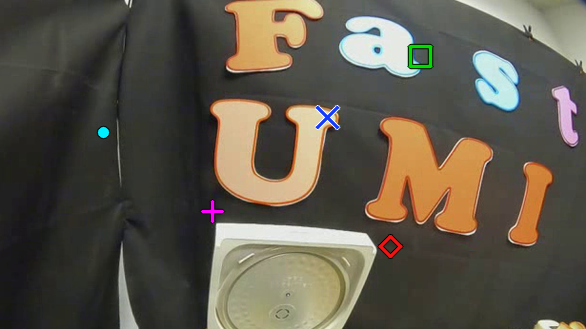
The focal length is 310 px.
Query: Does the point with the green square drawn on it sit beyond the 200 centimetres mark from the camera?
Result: no
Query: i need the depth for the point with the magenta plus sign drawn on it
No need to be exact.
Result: 82 centimetres
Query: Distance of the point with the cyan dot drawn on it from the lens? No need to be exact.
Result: 72 centimetres
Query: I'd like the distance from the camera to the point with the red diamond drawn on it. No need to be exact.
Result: 78 centimetres
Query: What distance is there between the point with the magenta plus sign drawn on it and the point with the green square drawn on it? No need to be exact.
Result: 80 centimetres
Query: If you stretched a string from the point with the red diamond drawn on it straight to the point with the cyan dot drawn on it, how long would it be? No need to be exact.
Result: 86 centimetres
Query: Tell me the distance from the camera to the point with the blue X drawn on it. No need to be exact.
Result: 78 centimetres
